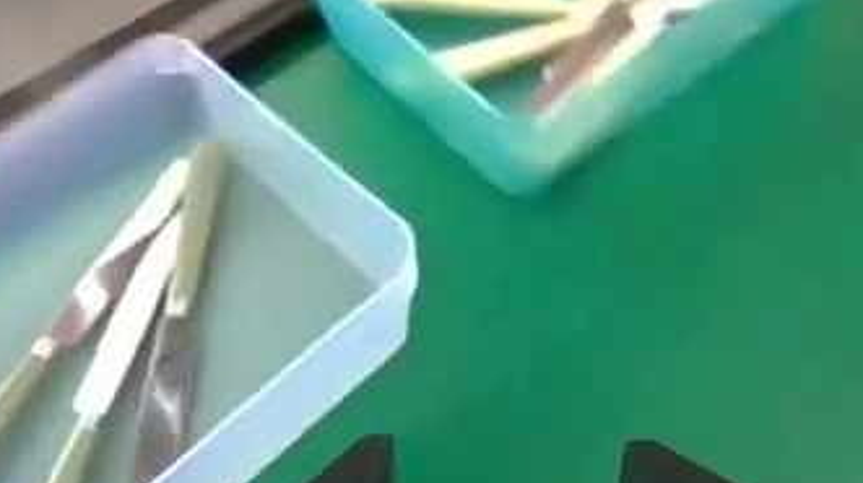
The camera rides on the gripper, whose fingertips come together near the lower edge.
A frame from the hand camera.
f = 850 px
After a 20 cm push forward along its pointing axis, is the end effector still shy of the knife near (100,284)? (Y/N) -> Y
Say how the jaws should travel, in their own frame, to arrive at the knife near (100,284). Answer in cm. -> left by 17.4 cm, down by 6.5 cm and forward by 29.5 cm
